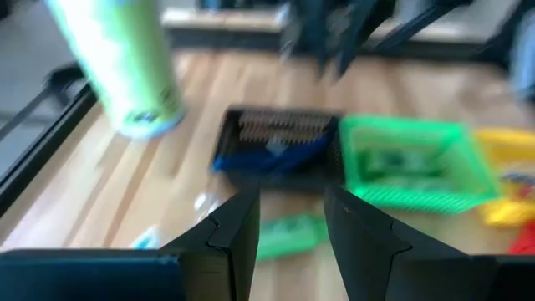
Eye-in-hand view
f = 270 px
Is the gap between the fingertips and the dark basket located at (276, 137) smaller than 20 cm? Yes or no?
No
